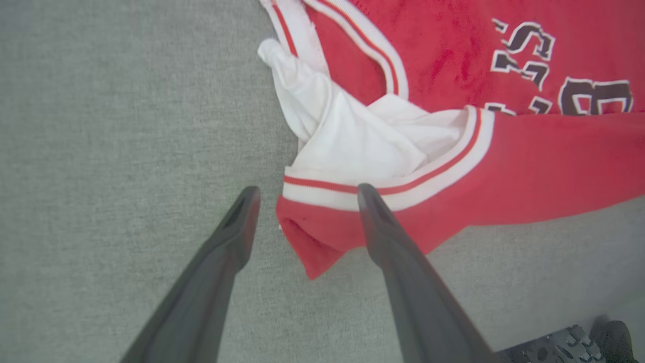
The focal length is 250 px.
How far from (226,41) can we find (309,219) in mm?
118

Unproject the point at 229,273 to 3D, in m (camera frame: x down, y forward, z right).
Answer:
(0.030, 0.073, -0.028)

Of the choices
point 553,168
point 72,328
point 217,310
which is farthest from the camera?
point 553,168

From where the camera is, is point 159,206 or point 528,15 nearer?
point 159,206

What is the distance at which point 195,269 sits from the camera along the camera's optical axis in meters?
0.066

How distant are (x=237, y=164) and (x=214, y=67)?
0.193 ft

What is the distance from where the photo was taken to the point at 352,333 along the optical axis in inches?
6.31

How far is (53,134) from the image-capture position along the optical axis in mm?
130

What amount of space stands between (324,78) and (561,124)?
0.601ft

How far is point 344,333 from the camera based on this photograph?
159 millimetres

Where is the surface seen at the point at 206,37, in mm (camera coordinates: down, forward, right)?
(-82, 146, -69)

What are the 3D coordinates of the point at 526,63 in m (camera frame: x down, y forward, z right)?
(-0.082, 0.177, 0.153)

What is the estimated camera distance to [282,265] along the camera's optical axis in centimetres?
14.9

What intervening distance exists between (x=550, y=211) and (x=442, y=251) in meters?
0.094

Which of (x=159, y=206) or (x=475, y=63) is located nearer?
(x=159, y=206)

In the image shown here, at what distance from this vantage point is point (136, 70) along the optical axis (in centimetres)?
13.9

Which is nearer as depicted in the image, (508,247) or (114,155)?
(114,155)

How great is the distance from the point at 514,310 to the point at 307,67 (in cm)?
23.7

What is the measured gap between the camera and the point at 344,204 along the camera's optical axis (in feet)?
0.447

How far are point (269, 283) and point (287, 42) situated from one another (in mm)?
147

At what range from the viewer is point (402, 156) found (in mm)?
143

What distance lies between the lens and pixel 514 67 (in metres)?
0.170

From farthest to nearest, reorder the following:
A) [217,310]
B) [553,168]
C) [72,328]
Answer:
[553,168] → [72,328] → [217,310]
